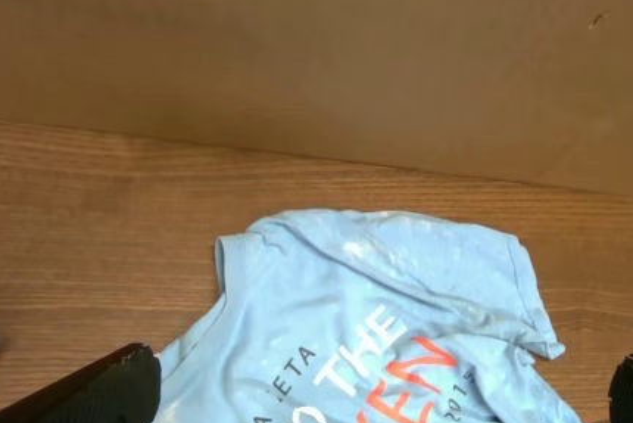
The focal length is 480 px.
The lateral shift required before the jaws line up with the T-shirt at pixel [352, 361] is 3.2 centimetres to the left.
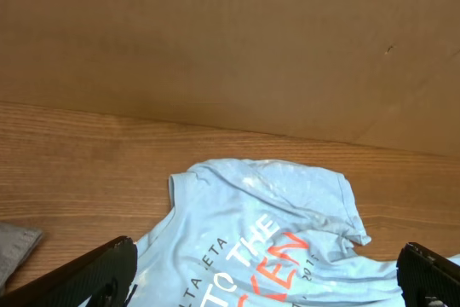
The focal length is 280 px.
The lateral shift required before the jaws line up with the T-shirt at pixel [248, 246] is 3.2 centimetres to the left.
